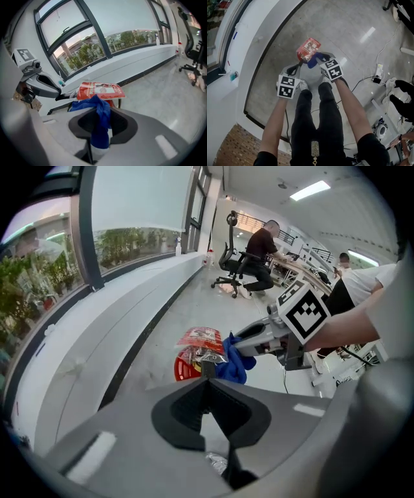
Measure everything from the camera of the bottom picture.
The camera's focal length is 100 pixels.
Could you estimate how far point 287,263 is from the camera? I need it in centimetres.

99.8 centimetres.

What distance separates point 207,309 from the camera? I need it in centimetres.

105.4 centimetres.

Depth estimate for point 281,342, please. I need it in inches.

5.8 inches.

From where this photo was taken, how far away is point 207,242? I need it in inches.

77.5 inches.

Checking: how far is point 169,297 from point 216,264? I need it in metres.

1.954 metres.

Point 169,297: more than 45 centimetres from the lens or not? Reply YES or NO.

YES.

